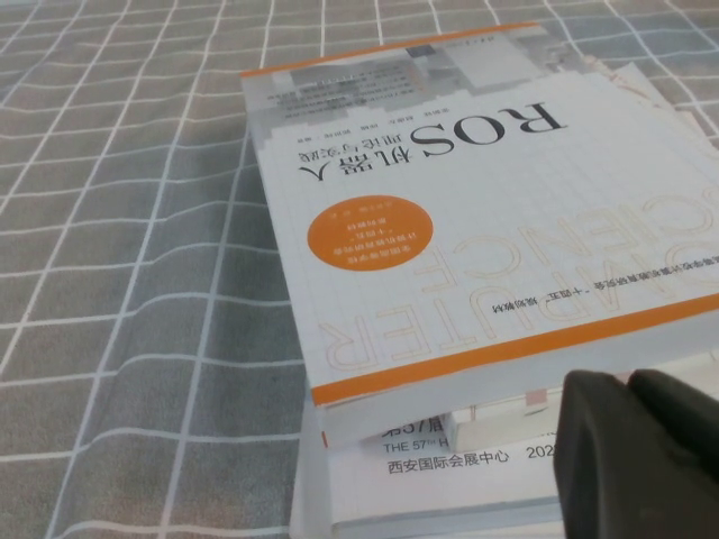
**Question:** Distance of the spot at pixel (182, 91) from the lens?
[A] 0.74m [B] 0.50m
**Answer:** B

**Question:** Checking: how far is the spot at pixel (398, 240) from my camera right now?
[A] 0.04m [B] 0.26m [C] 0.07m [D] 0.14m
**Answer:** B

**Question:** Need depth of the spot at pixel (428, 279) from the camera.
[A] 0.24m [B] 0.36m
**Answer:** A

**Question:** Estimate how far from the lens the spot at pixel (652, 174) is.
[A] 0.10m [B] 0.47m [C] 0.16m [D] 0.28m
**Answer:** D

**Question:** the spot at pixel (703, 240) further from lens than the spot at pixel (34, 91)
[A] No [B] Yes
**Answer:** A

